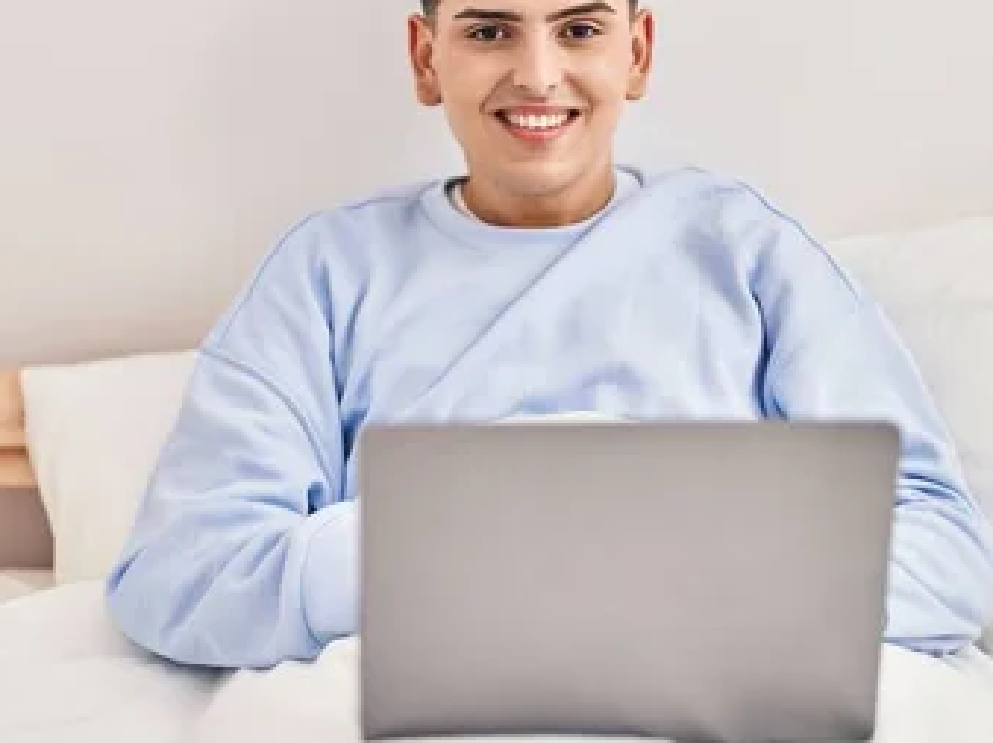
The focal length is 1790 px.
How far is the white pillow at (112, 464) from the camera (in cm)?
157.3
